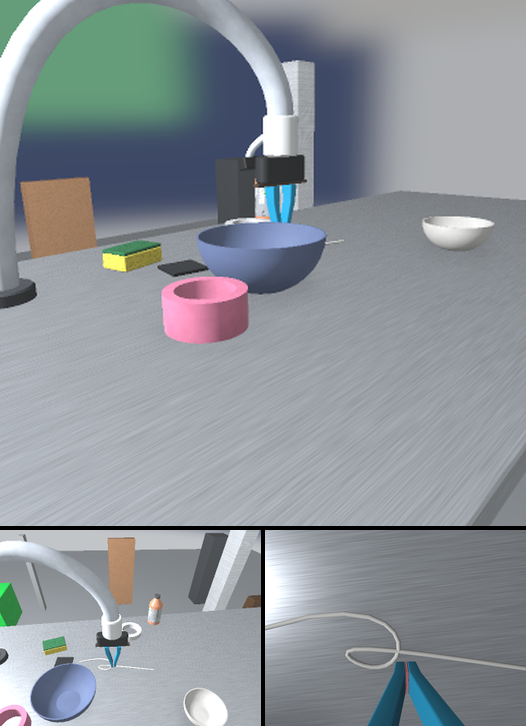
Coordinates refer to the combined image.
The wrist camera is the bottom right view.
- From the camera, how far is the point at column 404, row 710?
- 0.190 m
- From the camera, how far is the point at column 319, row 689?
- 0.181 m
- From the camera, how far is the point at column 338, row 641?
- 0.167 m
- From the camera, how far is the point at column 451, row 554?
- 0.147 m
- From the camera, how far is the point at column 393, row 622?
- 0.163 m
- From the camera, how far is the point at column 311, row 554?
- 0.146 m
